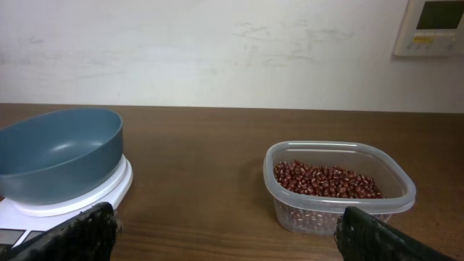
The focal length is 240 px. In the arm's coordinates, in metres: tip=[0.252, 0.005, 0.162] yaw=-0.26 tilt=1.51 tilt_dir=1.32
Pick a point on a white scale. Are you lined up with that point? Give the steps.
White scale: at (109, 186)
Going straight down, the gripper lands: below the picture
Error right in the picture ~ -0.167 m
Error up in the picture ~ 0.172 m
Picture right, in the arm's axes = (cos(yaw), sin(yaw)) = (cos(-0.26), sin(-0.26)) = (0.966, -0.257)
Picture up, in the arm's axes = (-sin(yaw), cos(yaw)) = (0.257, 0.966)
Move = error right * picture right + error up * picture up = -0.167 * (0.966, -0.257) + 0.172 * (0.257, 0.966) = (-0.117, 0.209) m
Target = tip + move = (0.252, 0.005) + (-0.117, 0.209) = (0.135, 0.214) m
Length of the move = sqrt((-0.117)**2 + 0.209**2) = 0.240 m
Lined up (within 0.02 m)? 0.240 >= 0.02, so no
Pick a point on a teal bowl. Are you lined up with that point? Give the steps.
Teal bowl: at (59, 148)
Going straight down, the gripper lands: below the picture
Error right in the picture ~ -0.276 m
Error up in the picture ~ 0.242 m
Picture right, in the arm's axes = (cos(yaw), sin(yaw)) = (cos(-0.26), sin(-0.26)) = (0.966, -0.257)
Picture up, in the arm's axes = (-sin(yaw), cos(yaw)) = (0.257, 0.966)
Move = error right * picture right + error up * picture up = -0.276 * (0.966, -0.257) + 0.242 * (0.257, 0.966) = (-0.204, 0.305) m
Target = tip + move = (0.252, 0.005) + (-0.204, 0.305) = (0.048, 0.310) m
Length of the move = sqrt((-0.204)**2 + 0.305**2) = 0.367 m
Lined up (within 0.02 m)? 0.367 >= 0.02, so no
